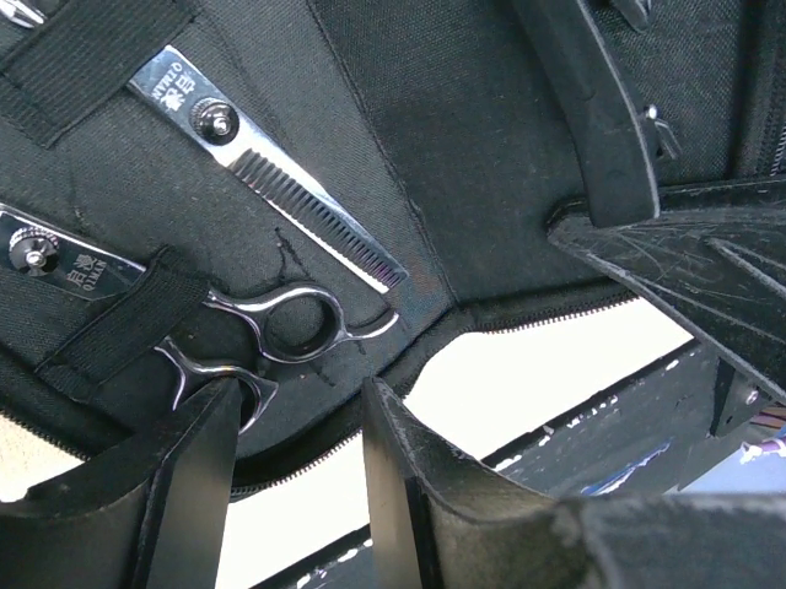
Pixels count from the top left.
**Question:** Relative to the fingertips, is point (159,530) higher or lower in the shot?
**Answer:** In the shot, point (159,530) appears lower than the fingertips.

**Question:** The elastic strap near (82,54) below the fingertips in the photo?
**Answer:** No.

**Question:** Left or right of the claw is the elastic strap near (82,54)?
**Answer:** It's left for the elastic strap near (82,54).

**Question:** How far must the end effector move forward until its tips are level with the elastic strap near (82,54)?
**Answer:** 1.8 cm.

